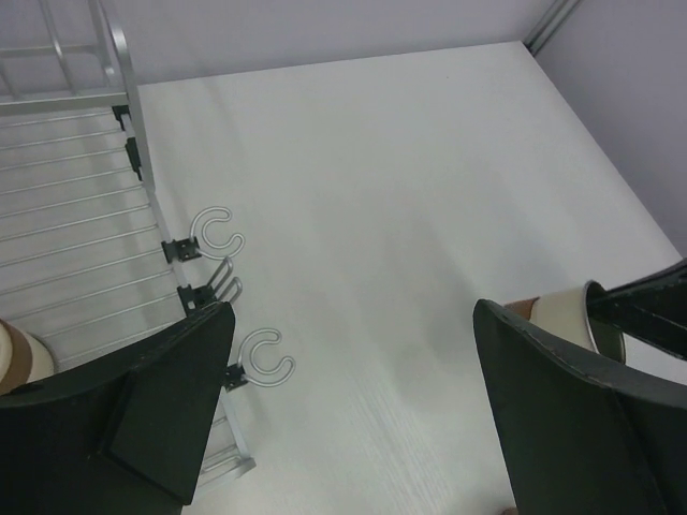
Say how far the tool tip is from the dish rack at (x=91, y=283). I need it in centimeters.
35.1 cm.
